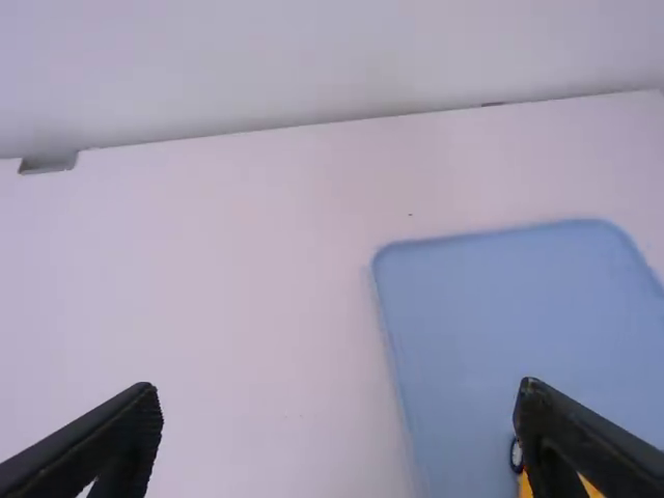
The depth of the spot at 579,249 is 41.6 cm.
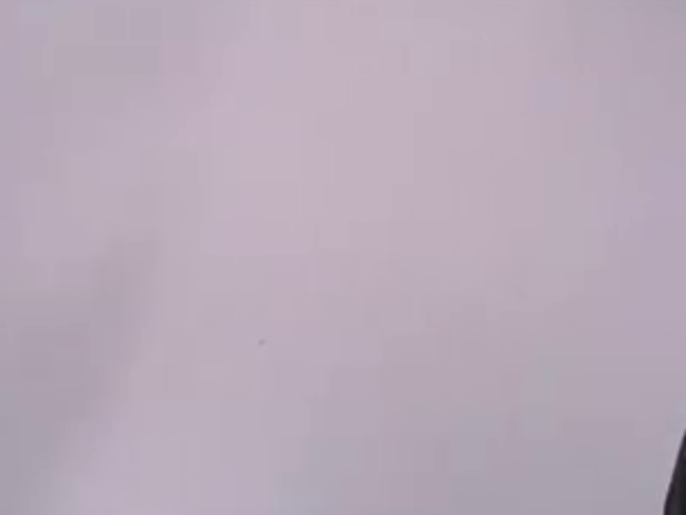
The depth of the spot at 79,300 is 37.2 cm.
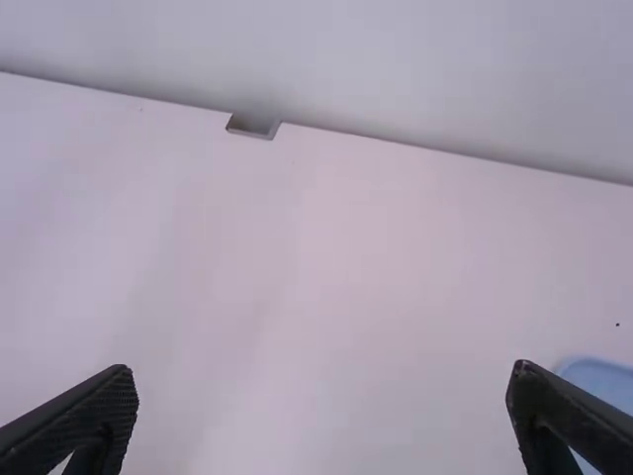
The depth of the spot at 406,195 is 42.4 cm.
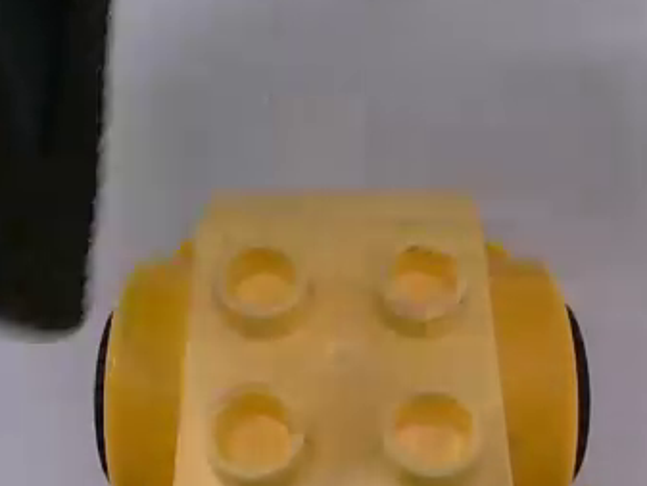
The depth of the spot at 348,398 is 7.4 cm.
